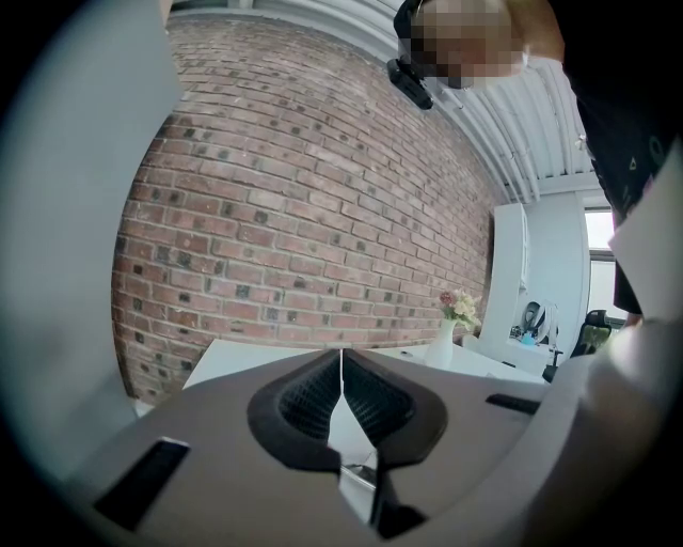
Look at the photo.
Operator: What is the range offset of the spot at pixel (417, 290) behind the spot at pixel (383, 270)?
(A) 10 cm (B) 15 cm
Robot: A
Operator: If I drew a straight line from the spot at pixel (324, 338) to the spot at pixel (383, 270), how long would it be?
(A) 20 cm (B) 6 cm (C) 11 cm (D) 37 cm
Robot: D
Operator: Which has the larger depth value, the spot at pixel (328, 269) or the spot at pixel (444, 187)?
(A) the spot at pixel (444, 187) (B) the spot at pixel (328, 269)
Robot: A
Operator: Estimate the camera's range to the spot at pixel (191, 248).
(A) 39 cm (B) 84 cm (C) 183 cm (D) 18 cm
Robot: A
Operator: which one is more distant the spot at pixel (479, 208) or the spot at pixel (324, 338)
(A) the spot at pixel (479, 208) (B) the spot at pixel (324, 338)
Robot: A
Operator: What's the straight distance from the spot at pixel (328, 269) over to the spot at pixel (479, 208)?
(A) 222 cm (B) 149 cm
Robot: B
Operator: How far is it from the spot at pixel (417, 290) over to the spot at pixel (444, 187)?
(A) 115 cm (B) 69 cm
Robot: B
